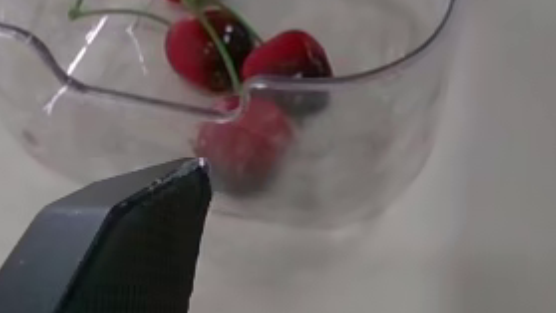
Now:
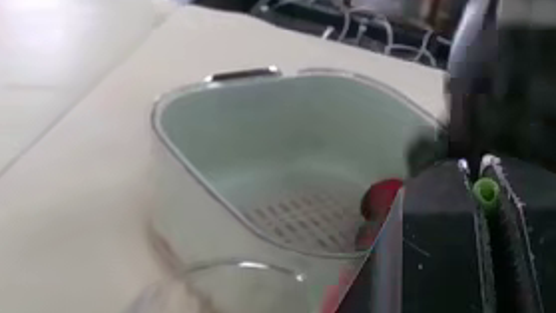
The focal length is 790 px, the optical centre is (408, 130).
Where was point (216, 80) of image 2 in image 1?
out of view
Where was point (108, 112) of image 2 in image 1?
out of view
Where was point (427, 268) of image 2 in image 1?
on the gripper
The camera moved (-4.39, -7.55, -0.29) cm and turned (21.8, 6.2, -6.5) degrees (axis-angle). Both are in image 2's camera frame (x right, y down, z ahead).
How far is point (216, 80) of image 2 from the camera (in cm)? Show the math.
In image 1: out of view, so can't triangulate
Estimated depth ≈ 42.0 cm
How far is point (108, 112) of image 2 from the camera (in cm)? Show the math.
In image 1: out of view, so can't triangulate
Estimated depth ≈ 51.8 cm
